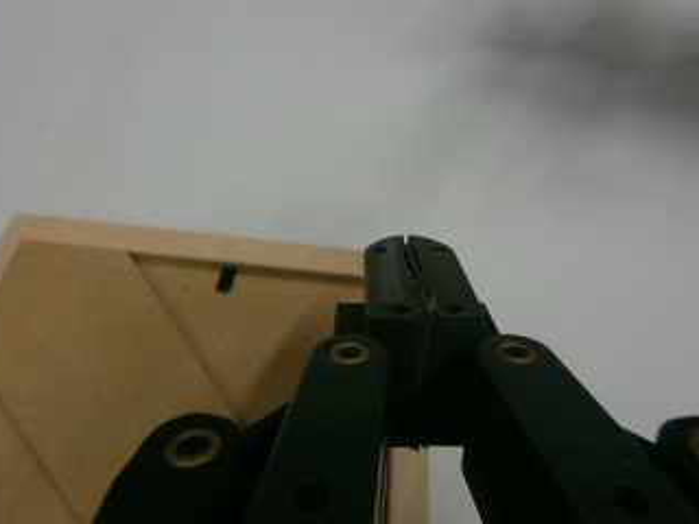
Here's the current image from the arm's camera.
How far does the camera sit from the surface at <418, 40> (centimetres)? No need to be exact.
25 centimetres
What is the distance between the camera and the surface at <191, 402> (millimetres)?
114 millimetres
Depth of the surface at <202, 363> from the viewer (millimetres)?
121 millimetres
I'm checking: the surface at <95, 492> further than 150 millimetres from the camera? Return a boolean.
false
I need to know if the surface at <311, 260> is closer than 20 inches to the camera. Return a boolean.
true
